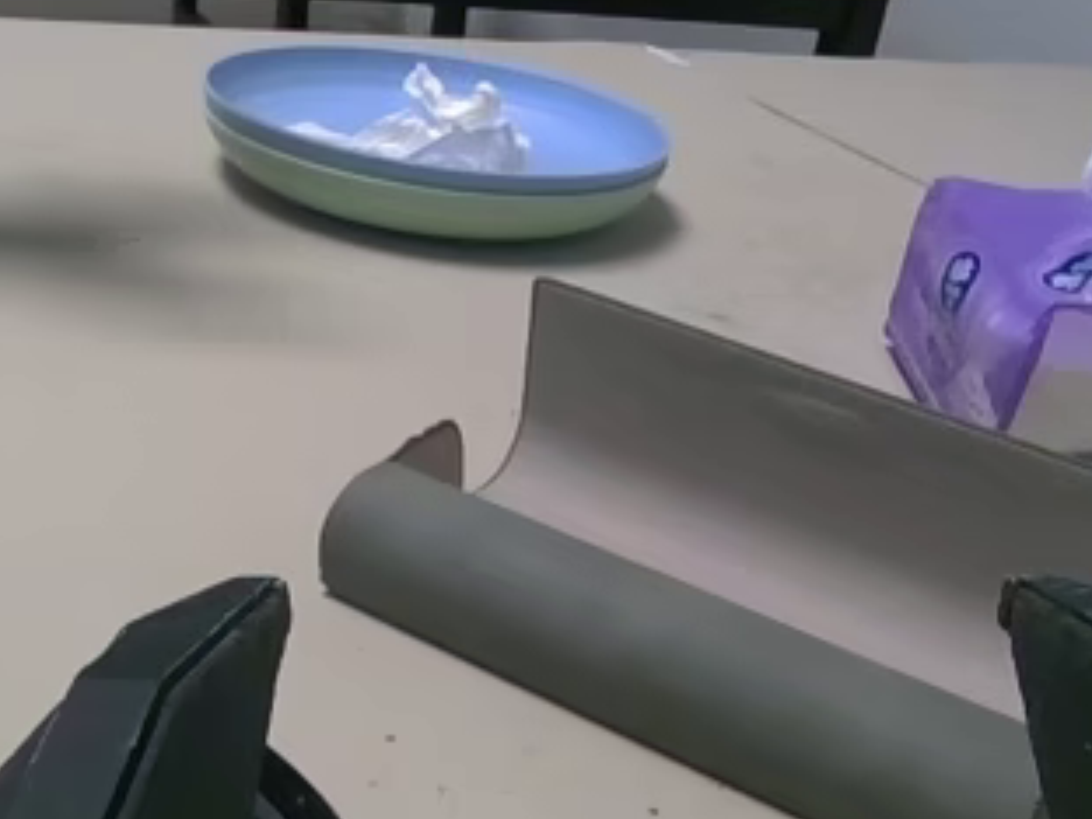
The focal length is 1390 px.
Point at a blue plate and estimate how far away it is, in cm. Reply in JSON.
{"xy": [323, 75], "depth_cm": 61.1}
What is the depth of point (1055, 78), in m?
1.066
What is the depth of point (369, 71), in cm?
62.6
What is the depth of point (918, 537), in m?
0.316
